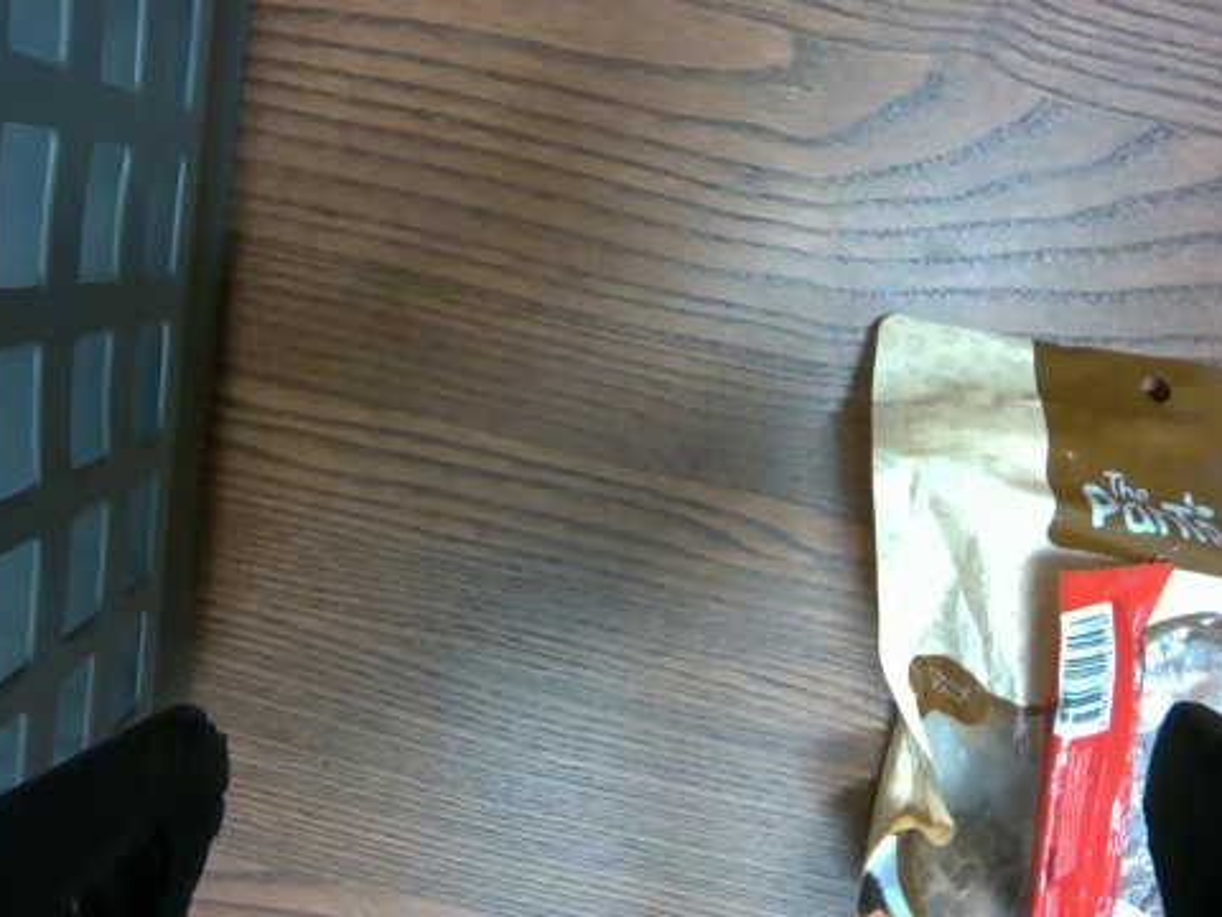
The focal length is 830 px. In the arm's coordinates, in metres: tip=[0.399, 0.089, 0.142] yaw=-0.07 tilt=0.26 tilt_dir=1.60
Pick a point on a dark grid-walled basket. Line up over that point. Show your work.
Dark grid-walled basket: at (44, 110)
Spot straight below the gripper: (678, 475)
Error right in the picture ≈ -0.105 m
Error up in the picture ≈ 0.082 m
Picture right, in the arm's axes = (cos(yaw), sin(yaw)) = (cos(-0.07), sin(-0.07)) = (0.998, -0.070)
Picture up, in the arm's axes = (-sin(yaw), cos(yaw)) = (0.070, 0.998)
Move = error right × picture right + error up × picture up = -0.105 × (0.998, -0.070) + 0.082 × (0.070, 0.998) = (-0.099, 0.089) m
Target = tip + move = (0.399, 0.089) + (-0.099, 0.089) = (0.300, 0.178) m
Length of the move = √((-0.099)² + 0.089²) = 0.133 m
Lined up before the move (within 0.02 m)? 0.133 ≥ 0.02, so no
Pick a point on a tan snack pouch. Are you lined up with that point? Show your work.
Tan snack pouch: at (1067, 457)
Spot straight below the gripper: (678, 475)
Error right in the picture ≈ 0.102 m
Error up in the picture ≈ 0.012 m
Picture right, in the arm's axes = (cos(yaw), sin(yaw)) = (cos(-0.07), sin(-0.07)) = (0.998, -0.070)
Picture up, in the arm's axes = (-sin(yaw), cos(yaw)) = (0.070, 0.998)
Move = error right × picture right + error up × picture up = 0.102 × (0.998, -0.070) + 0.012 × (0.070, 0.998) = (0.103, 0.005) m
Target = tip + move = (0.399, 0.089) + (0.103, 0.005) = (0.502, 0.094) m
Length of the move = √(0.103² + 0.005²) = 0.103 m
Lined up (within 0.02 m)? 0.103 ≥ 0.02, so no
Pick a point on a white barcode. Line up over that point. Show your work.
White barcode: at (1085, 625)
Spot straight below the gripper: (678, 475)
Error right in the picture ≈ 0.100 m
Error up in the picture ≈ -0.025 m
Picture right, in the arm's axes = (cos(yaw), sin(yaw)) = (cos(-0.07), sin(-0.07)) = (0.998, -0.070)
Picture up, in the arm's axes = (-sin(yaw), cos(yaw)) = (0.070, 0.998)
Move = error right × picture right + error up × picture up = 0.100 × (0.998, -0.070) + (-0.025) × (0.070, 0.998) = (0.098, -0.032) m
Target = tip + move = (0.399, 0.089) + (0.098, -0.032) = (0.497, 0.057) m
Length of the move = √(0.098² + (-0.032)²) = 0.103 m
Lined up before the move (within 0.02 m)? 0.103 ≥ 0.02, so no
